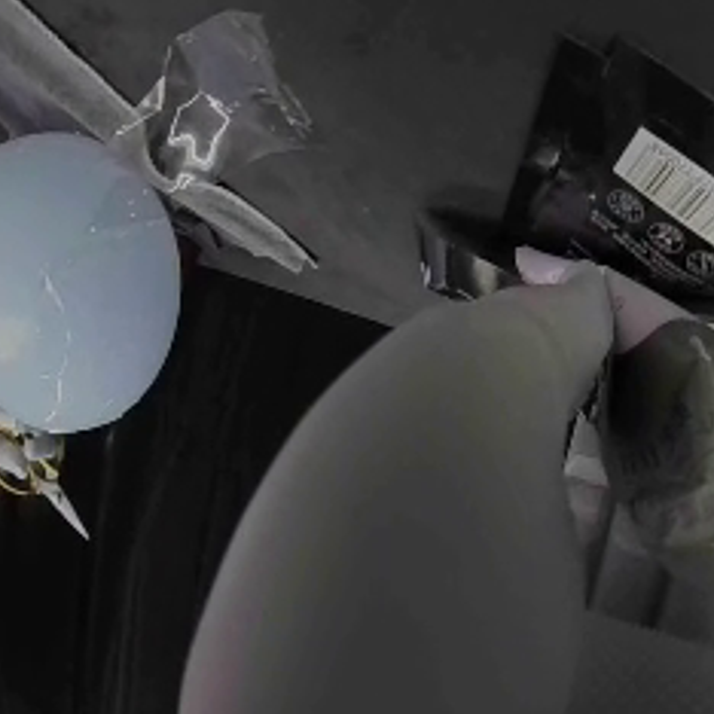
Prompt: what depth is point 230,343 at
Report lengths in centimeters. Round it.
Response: 116 cm

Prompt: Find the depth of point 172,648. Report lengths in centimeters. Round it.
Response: 106 cm

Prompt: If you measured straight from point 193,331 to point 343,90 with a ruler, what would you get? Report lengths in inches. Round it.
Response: 49 in

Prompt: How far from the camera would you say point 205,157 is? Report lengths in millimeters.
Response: 210 mm

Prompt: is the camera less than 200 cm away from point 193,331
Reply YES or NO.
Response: YES

